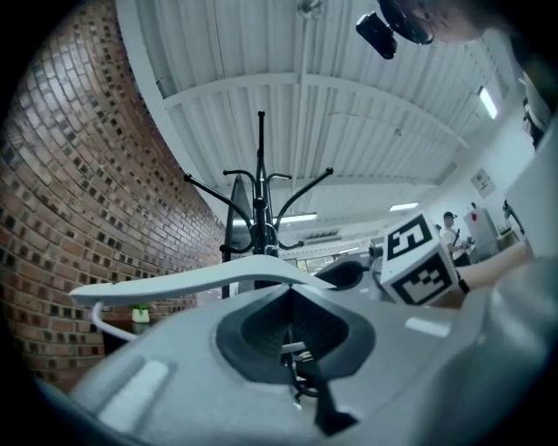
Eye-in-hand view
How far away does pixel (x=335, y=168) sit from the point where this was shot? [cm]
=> 193.0 cm
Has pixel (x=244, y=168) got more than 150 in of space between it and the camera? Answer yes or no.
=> no
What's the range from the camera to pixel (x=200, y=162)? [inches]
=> 59.1 in
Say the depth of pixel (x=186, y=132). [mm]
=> 1112 mm
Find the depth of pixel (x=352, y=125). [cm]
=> 131.9 cm
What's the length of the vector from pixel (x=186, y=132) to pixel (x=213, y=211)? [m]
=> 1.117 m
